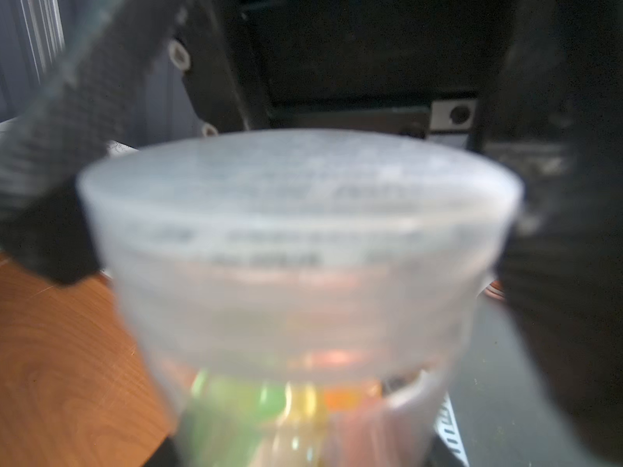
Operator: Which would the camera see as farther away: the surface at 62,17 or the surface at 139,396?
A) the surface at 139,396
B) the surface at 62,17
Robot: B
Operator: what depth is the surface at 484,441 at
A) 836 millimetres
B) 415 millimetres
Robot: B
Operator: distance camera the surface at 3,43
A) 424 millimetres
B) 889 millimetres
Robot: A
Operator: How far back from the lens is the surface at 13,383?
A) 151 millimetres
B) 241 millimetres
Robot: B
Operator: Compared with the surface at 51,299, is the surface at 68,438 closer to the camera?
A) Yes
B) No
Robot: A
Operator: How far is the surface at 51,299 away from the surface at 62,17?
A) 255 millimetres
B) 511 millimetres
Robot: B
